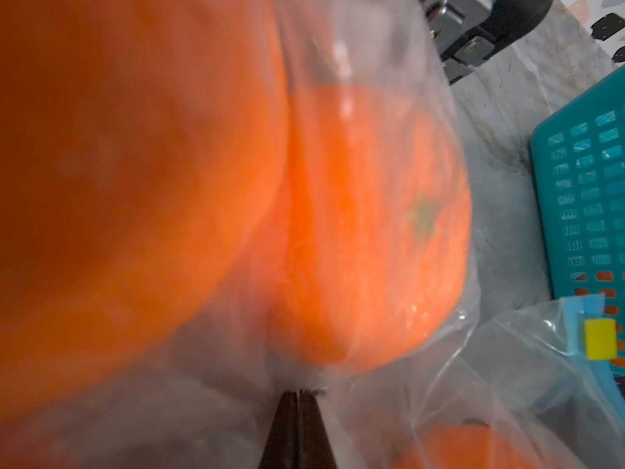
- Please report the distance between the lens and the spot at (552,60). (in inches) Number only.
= 11.3
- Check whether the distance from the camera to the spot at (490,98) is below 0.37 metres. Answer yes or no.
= Yes
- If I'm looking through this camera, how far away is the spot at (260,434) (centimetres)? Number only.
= 8.7
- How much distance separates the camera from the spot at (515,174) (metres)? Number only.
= 0.212
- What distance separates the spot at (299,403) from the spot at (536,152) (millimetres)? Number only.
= 250
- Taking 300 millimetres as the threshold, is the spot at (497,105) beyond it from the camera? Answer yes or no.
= No
